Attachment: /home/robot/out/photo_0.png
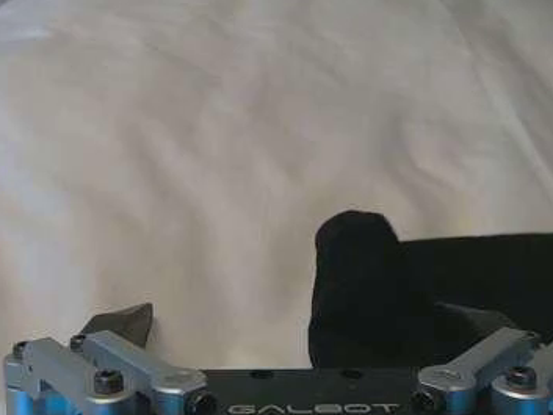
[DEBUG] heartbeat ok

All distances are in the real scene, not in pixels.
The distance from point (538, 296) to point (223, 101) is 204 millimeters.
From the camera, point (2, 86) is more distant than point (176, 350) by 113 millimeters.
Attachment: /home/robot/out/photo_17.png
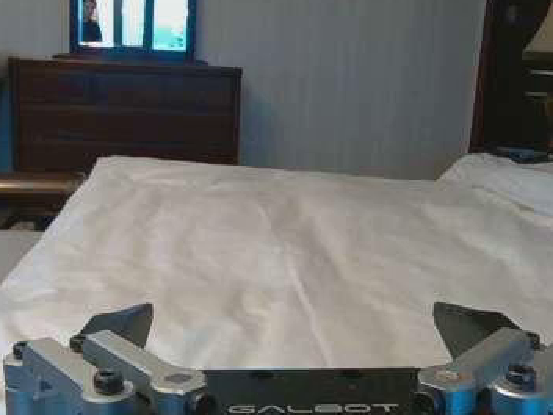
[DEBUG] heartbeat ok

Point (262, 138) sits 3760 millimeters from the camera.
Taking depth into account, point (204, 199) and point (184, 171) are 309 millimeters apart.
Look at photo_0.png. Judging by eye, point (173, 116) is 331 millimeters from the camera.
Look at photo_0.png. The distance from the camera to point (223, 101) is 369 millimeters.
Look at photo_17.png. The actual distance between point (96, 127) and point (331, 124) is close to 1448 millimeters.
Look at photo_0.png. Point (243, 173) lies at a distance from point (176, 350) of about 115 millimeters.
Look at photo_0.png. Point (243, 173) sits 304 millimeters from the camera.
